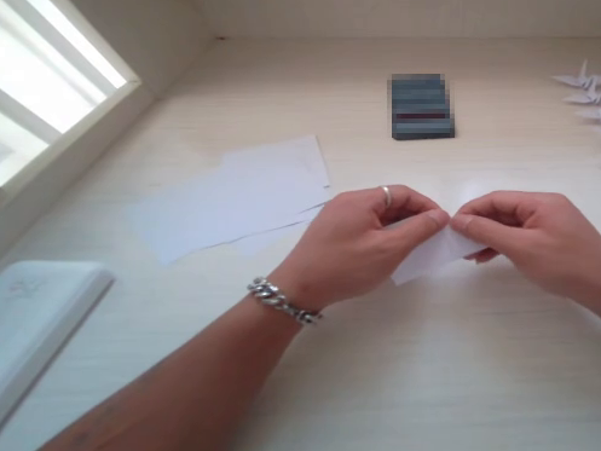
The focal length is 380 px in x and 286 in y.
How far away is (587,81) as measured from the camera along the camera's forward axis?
0.369m

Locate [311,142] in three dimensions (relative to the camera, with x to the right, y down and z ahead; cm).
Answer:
(0.7, -12.0, 43.4)

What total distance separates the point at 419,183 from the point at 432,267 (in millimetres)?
122

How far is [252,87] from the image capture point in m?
0.549

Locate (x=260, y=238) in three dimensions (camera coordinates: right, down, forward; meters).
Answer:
(-0.030, 0.012, 0.379)

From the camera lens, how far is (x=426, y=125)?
40.3cm

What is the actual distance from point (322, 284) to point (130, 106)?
1.335 ft

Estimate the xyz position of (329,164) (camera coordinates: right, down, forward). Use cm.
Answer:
(2.6, -8.2, 40.8)

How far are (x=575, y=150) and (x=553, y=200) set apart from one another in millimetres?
177

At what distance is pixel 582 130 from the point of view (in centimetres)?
33.8

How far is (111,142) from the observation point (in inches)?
19.22

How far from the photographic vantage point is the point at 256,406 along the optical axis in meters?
0.265

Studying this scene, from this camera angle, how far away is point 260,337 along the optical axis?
24.9 centimetres

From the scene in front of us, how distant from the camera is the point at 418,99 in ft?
1.411

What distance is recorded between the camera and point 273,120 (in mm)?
475
